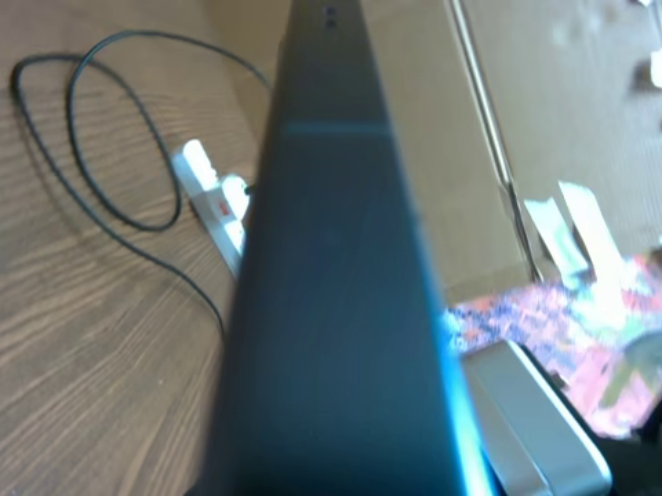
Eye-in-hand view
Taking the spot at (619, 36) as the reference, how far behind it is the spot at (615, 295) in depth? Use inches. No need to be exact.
~5 inches
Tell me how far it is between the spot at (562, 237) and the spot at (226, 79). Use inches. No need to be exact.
~29 inches
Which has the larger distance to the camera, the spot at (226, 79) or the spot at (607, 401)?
the spot at (607, 401)
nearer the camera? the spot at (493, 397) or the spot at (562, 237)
the spot at (493, 397)
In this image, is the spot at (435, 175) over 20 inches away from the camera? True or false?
true
